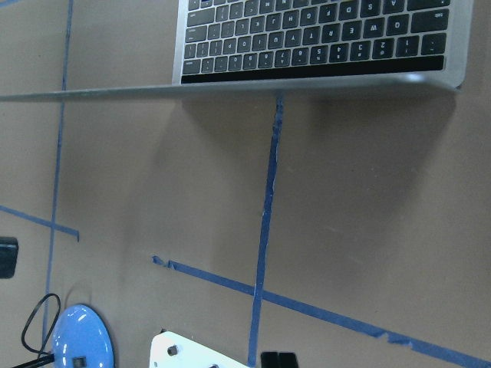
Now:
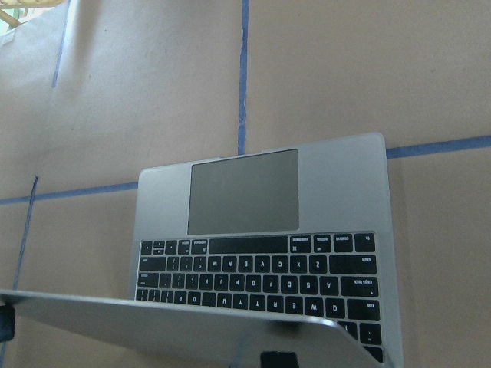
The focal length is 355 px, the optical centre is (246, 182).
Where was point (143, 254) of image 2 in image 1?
[190, 10]
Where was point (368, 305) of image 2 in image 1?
[436, 16]
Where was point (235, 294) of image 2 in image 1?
[288, 30]
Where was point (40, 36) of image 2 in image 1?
out of view
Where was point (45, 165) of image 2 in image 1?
out of view
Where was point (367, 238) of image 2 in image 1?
out of view
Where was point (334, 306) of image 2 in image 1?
[397, 23]
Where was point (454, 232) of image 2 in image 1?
out of view
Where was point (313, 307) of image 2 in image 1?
[373, 28]
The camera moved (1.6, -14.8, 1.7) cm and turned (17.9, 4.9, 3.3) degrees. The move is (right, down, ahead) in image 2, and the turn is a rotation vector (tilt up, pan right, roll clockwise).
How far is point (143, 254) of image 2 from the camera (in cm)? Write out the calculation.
Same point in image 1: (190, 10)
Lens distortion: small
Without the rotation = (190, 10) rotated by (-17.9, -4.9, -3.3) degrees = (159, 135)
Parallax in y = 135 − 254 = -119 px
Pixels from centre = 135 − 182 = -47 px
Depth = (focal length × move down − pixels from centre × move ahead) / parallax = (355 × (-14.8) − (-47) × 1.7) / (-119) = (-5254 − (-79.9)) / (-119) = -5174.1 / (-119) = 43.5 cm
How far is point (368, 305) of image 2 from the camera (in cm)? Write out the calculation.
Same point in image 1: (436, 16)
Lens distortion: small
Without the rotation = (436, 16) rotated by (-17.9, -4.9, -3.3) degrees = (378, 133)
Parallax in y = 133 − 305 = -172 px
Pixels from centre = 133 − 182 = -49 px
Depth = (focal length × move down − pixels from centre × move ahead) / parallax = (355 × (-14.8) − (-49) × 1.7) / (-172) = (-5254 − (-83.3)) / (-172) = -5170.7 / (-172) = 30.1 cm
